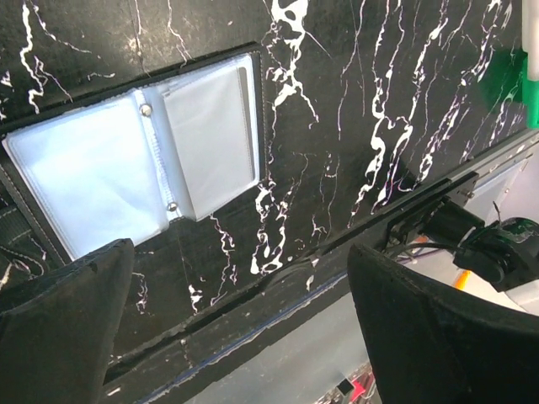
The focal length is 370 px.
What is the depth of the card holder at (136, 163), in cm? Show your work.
Real size: about 15.3 cm
Edges: (23, 205), (262, 119)
Apparent size = sqrt((262 - 23)^2 + (205 - 119)^2) = 254 px
Distance from the camera = focal length * real size / apparent size = 370 * 15.3 / 254 = 22.3 cm
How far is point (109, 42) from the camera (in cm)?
17.2
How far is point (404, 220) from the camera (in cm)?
49.0
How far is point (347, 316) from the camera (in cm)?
58.1
